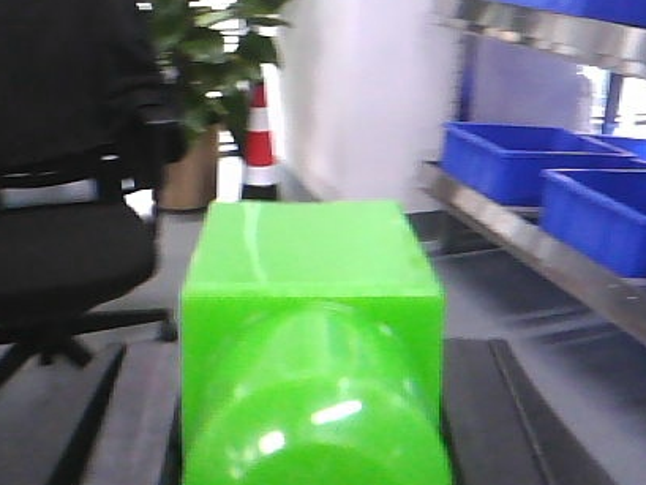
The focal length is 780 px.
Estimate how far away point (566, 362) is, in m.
2.005
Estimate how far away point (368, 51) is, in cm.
232.7
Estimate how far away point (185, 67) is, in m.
2.541
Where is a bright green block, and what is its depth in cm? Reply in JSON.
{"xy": [311, 413], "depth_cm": 7.6}
